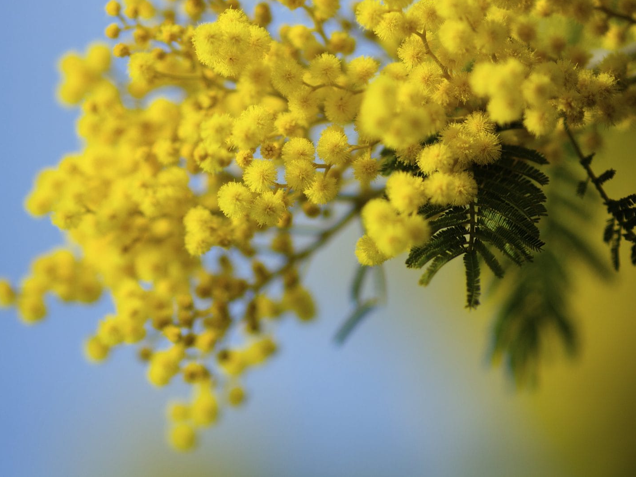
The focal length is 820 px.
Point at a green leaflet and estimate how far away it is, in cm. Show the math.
Position in the image: (488, 221)
Edges: (426, 284), (545, 160)
Span in pixels = sqrt((545 - 426)**2 + (284 - 160)**2) = 172 px
Physical span ~ 3.7 cm
Depth = focal length * physical span / span in pixels = 820 * 3.7 / 172 = 17.6 cm
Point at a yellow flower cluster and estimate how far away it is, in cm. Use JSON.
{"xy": [295, 131], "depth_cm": 18.0}
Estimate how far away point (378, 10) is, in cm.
17.4
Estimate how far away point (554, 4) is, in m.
0.191
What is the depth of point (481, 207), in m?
0.174
